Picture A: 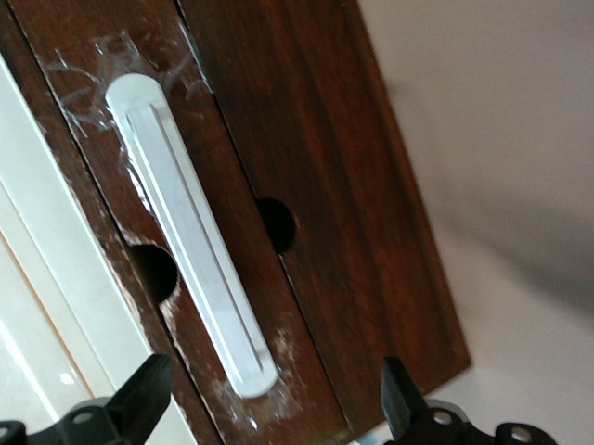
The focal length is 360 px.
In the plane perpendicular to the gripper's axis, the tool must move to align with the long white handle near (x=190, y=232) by 2.0 in to the left and 1.6 in up.
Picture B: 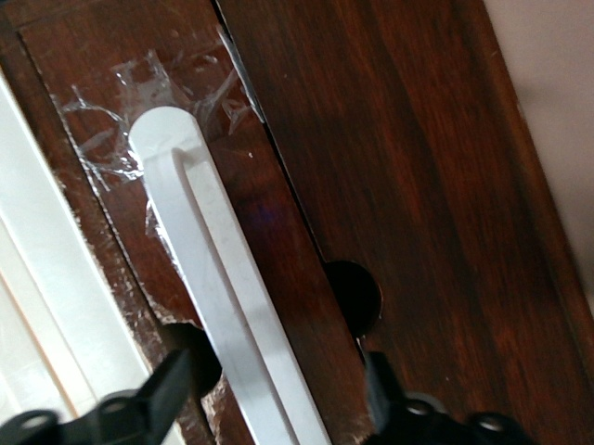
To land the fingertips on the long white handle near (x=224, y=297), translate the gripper 0.7 in to the left, 1.1 in up and 0.6 in back.
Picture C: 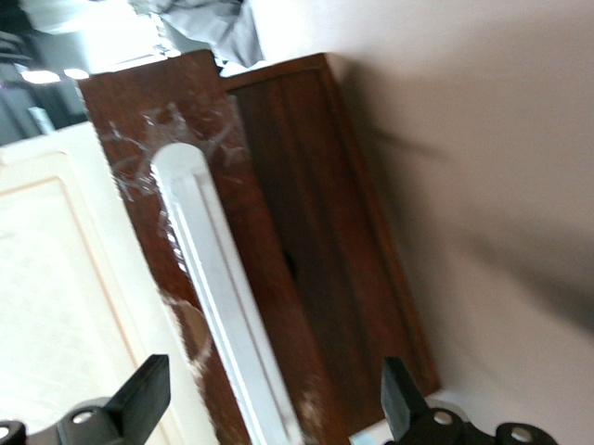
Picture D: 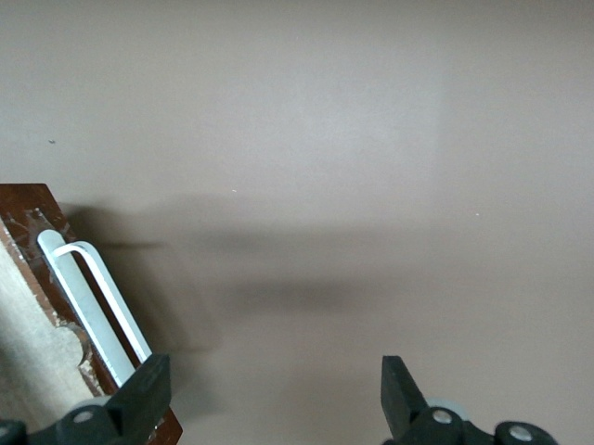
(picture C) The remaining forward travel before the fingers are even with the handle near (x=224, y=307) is 1.8 in.
